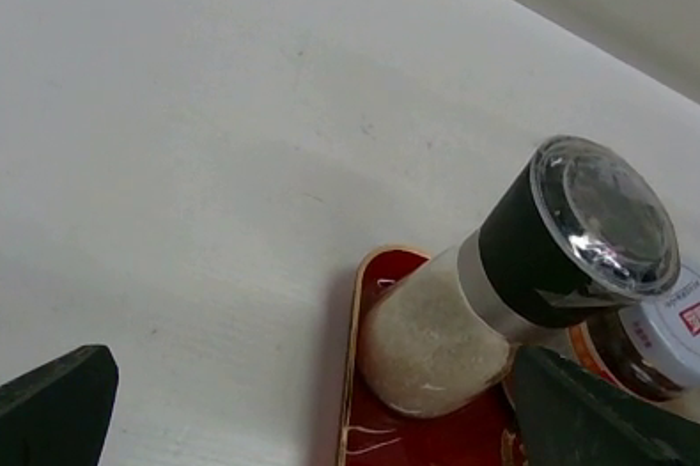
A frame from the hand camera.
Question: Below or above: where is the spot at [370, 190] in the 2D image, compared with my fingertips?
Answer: Above.

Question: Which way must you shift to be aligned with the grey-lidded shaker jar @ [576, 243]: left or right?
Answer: Right.

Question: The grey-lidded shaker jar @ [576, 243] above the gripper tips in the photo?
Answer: Yes.

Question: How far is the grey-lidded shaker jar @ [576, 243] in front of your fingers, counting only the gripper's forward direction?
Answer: 2.4in.

